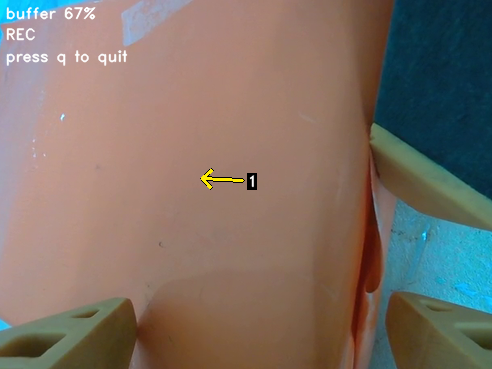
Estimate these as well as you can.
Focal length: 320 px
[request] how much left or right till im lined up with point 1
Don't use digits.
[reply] seventeen millimetres to the left
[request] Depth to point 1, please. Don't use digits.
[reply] ninety-five millimetres
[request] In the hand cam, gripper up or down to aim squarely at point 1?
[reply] up
